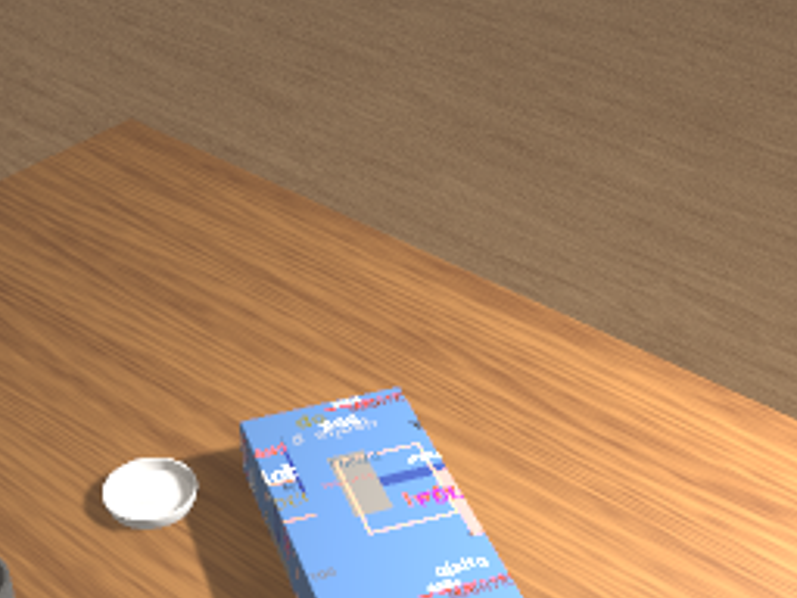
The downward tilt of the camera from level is 34°.
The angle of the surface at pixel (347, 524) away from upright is 90°.
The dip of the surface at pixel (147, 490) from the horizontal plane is 0°.
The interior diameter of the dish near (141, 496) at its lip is 2.3 inches.
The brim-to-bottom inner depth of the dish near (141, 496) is 0.3 inches.
